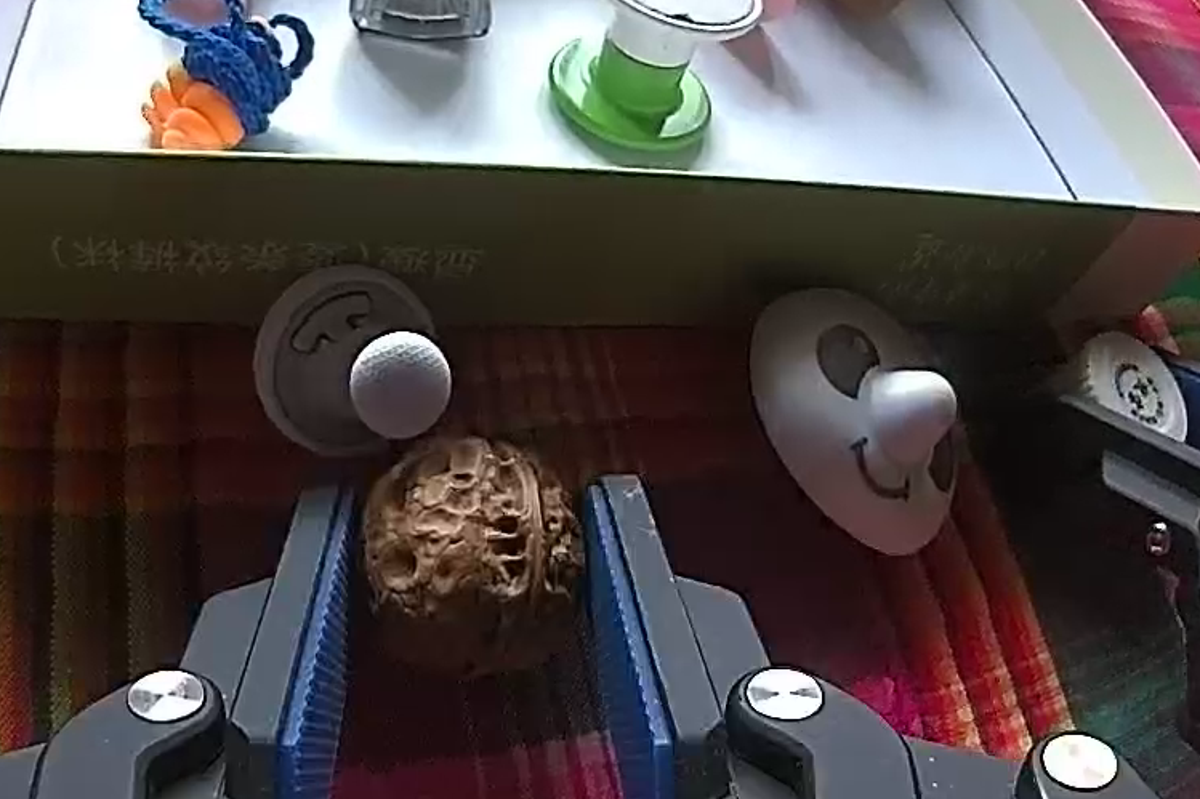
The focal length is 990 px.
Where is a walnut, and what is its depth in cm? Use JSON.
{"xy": [473, 558], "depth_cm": 10.4}
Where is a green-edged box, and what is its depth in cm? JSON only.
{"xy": [963, 154], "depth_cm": 20.9}
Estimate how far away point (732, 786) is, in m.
0.070
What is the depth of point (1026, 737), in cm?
12.2
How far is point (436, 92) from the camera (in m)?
0.186
